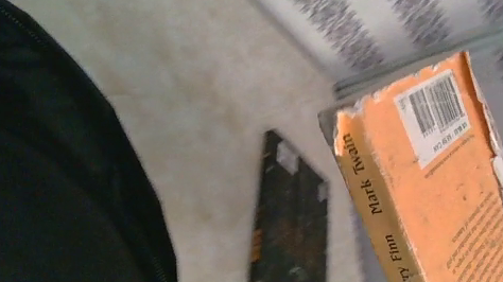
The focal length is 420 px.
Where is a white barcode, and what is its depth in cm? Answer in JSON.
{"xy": [436, 104], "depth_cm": 18.8}
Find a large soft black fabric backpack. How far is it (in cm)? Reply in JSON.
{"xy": [77, 254], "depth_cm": 18.2}
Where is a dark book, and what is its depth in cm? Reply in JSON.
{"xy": [290, 229], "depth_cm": 50.8}
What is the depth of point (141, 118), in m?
0.36
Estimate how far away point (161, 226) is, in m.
0.22
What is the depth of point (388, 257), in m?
0.17
